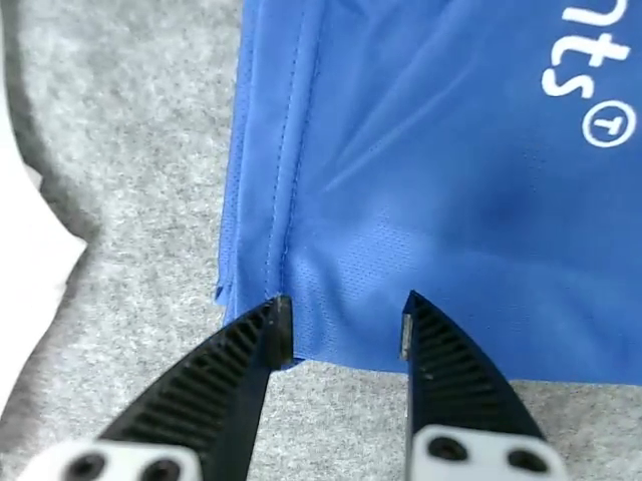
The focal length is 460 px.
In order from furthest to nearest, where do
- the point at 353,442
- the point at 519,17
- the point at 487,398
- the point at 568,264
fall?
the point at 353,442 → the point at 568,264 → the point at 519,17 → the point at 487,398

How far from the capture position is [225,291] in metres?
0.160

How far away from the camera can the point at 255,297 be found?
15.8cm

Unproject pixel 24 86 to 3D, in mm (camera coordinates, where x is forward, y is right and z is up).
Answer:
(126, -78, 41)

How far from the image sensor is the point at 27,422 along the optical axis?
19.4cm

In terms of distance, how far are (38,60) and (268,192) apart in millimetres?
71

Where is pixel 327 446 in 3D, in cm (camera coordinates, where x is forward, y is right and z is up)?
(20.2, 0.8, -9.3)

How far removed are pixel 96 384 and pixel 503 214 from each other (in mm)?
165

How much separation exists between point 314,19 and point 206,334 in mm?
113

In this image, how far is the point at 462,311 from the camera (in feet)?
0.528

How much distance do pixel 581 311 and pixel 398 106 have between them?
0.100m

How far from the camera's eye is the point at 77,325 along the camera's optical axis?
16.8 cm

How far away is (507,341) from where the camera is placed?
0.544 feet

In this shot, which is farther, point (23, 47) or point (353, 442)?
point (353, 442)

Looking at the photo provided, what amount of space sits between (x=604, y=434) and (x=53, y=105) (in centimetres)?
24.8

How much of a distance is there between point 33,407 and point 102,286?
75mm

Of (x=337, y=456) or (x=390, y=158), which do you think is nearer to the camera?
(x=390, y=158)

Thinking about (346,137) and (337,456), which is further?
(337,456)

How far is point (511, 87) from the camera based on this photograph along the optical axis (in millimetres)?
128

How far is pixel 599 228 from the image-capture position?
0.147m

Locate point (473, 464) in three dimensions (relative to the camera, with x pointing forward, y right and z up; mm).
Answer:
(70, 25, -35)

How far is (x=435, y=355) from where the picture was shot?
0.100m

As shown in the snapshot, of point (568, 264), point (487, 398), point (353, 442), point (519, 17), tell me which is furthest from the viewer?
point (353, 442)
